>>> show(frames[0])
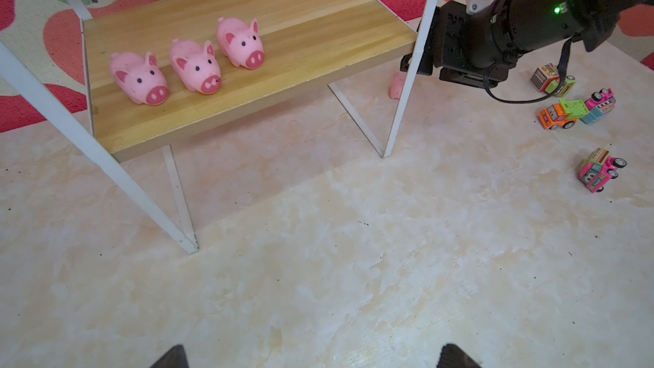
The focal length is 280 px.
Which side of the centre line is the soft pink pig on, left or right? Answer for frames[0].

Left

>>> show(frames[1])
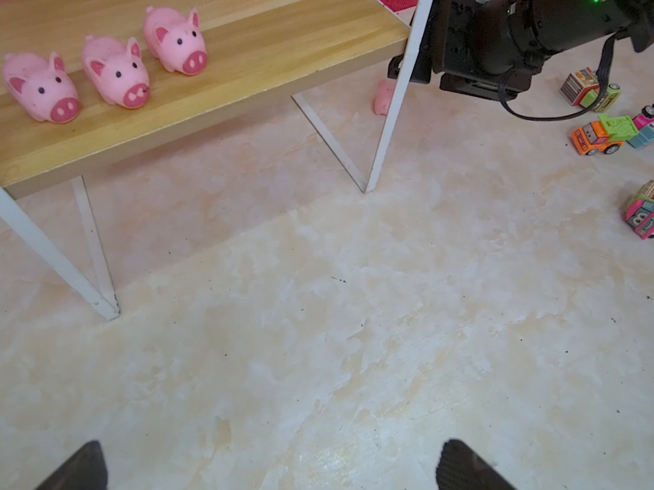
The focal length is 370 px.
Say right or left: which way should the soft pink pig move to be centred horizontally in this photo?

Right

